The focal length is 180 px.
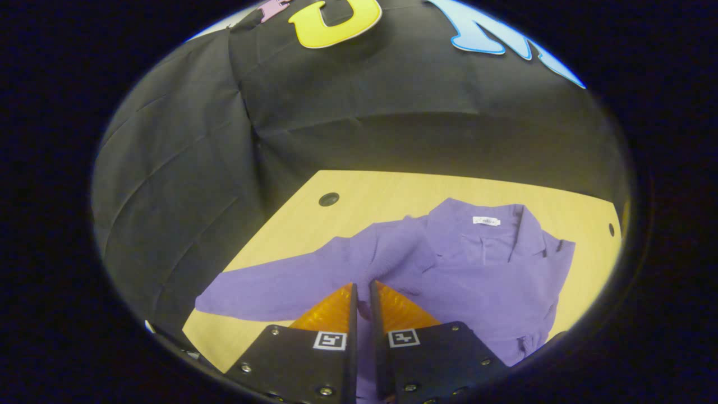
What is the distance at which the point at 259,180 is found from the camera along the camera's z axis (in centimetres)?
76.1

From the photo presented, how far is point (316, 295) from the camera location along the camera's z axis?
243mm

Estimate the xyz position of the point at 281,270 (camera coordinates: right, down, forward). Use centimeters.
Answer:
(-14.4, 13.2, 28.9)

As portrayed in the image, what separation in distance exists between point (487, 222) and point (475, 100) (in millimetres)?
282

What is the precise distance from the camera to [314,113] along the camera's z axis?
443mm

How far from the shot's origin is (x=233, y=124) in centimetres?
53.5

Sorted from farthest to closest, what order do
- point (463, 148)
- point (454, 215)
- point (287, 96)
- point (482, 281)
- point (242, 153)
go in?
point (242, 153)
point (287, 96)
point (463, 148)
point (454, 215)
point (482, 281)

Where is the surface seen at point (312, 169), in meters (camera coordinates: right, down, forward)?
(-0.171, -0.150, 0.620)

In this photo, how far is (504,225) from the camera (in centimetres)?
24.6

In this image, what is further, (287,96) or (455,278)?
(287,96)

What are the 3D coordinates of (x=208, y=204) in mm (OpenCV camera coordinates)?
(-739, -11, 650)

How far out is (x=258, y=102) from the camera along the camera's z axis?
464 mm

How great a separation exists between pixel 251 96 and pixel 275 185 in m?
0.463

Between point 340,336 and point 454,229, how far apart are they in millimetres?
262

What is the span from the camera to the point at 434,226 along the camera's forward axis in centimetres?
28.2

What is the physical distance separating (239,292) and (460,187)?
53.8 cm

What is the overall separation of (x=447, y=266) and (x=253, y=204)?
2.890 feet

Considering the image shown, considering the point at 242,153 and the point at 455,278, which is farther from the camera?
the point at 242,153

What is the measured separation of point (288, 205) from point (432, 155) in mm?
407

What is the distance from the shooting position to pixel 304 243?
0.334 meters

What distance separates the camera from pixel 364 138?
17.90 inches

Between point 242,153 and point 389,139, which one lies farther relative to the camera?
point 242,153

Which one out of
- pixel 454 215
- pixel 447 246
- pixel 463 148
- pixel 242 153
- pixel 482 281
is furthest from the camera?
pixel 242 153
